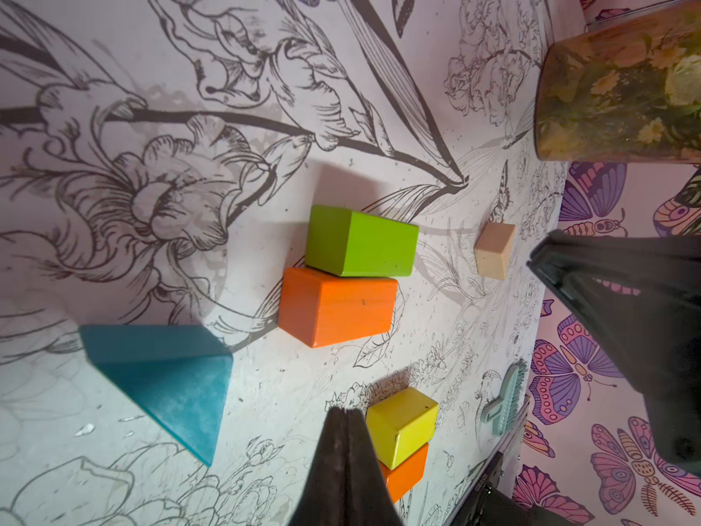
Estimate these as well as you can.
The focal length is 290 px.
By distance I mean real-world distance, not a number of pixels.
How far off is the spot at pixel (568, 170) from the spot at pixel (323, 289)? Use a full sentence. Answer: Measured point to point, the spot at pixel (323, 289) and the spot at pixel (568, 170) are 0.726 m apart.
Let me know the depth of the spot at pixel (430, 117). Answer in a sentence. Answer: The camera's distance to the spot at pixel (430, 117) comes out to 0.219 m.
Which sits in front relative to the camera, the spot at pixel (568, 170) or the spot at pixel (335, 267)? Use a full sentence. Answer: Of the spot at pixel (568, 170) and the spot at pixel (335, 267), the shallower in depth is the spot at pixel (335, 267).
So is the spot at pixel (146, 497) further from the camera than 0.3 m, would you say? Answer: no
